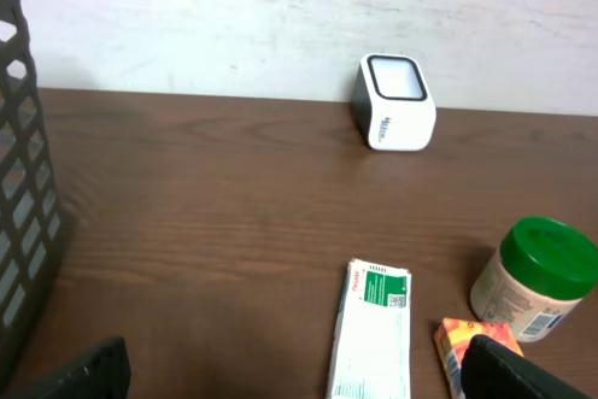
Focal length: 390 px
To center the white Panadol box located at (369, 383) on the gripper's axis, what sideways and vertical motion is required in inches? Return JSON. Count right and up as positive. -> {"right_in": 2, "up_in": -5}
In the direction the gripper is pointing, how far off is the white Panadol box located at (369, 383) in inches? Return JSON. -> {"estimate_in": 4}
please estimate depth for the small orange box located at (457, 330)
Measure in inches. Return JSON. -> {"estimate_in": 11}
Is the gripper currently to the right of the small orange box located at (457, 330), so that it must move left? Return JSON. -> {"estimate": false}
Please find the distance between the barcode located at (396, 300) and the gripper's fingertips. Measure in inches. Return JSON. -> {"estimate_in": 9}
